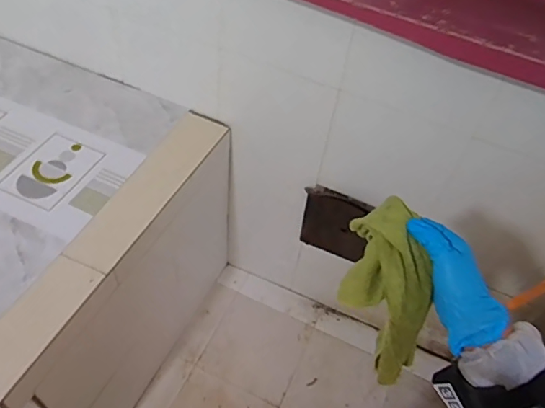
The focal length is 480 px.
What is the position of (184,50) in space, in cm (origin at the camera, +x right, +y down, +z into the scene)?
(-22.0, -38.7, 122.0)

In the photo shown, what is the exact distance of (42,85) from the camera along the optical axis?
1.37 meters

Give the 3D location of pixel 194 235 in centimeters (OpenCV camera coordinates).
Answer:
(-29.8, 12.0, 184.3)

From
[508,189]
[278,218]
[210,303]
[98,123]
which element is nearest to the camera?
[508,189]

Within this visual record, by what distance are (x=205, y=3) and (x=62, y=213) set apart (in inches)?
22.36

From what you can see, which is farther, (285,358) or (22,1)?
(285,358)

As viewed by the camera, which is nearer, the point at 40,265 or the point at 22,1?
the point at 40,265

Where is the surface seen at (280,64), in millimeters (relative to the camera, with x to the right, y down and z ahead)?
(18, -321, 1115)

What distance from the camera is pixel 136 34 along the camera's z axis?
125.5cm

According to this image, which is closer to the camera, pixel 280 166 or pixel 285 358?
pixel 280 166

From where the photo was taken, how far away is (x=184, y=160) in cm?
125.6

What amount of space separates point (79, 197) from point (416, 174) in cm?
83.5

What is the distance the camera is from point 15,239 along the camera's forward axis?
1038 millimetres

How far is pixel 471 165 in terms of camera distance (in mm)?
1177

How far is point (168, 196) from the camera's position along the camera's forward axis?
121.4 cm

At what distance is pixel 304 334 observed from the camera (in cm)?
175.5

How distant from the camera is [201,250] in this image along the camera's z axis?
73.50 inches

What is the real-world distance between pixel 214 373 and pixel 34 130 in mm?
945

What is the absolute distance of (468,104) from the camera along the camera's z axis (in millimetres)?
1064

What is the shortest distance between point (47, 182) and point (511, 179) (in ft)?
3.62

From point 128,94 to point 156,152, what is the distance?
0.26 metres

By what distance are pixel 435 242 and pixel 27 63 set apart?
1.37 m

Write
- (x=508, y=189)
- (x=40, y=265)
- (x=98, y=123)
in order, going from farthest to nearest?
1. (x=98, y=123)
2. (x=508, y=189)
3. (x=40, y=265)
